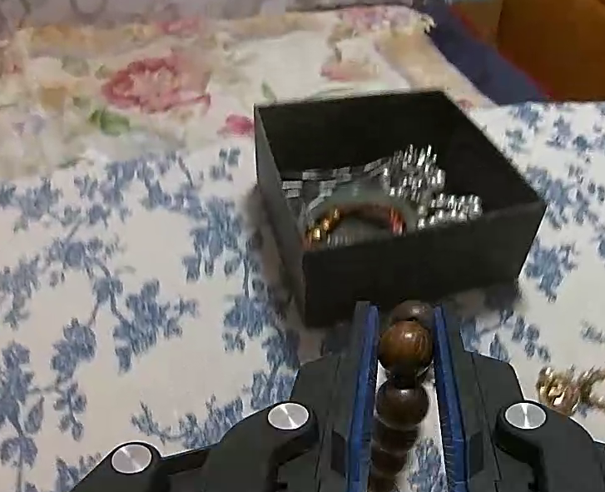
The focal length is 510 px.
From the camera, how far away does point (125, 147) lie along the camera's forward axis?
34.08 inches

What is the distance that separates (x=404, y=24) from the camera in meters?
1.327

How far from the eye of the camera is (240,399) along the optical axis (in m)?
0.227

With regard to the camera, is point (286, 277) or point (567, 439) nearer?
point (567, 439)

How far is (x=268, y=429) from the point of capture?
0.266 feet

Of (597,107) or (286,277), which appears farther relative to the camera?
(597,107)

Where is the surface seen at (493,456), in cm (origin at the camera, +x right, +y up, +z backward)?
(2.9, -3.4, -7.3)

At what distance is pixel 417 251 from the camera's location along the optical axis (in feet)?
0.763

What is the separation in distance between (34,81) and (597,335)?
1196 mm

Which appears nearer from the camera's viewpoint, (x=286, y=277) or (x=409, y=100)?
(x=286, y=277)

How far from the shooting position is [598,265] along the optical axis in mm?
281

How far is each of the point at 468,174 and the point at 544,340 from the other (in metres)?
0.116

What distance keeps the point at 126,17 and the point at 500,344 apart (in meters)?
2.061

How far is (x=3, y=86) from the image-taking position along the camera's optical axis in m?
0.992

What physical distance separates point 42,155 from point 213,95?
379 mm

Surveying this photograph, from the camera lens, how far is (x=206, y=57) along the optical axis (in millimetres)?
1173

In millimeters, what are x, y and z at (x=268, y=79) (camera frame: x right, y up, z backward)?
(-83, 361, -1088)
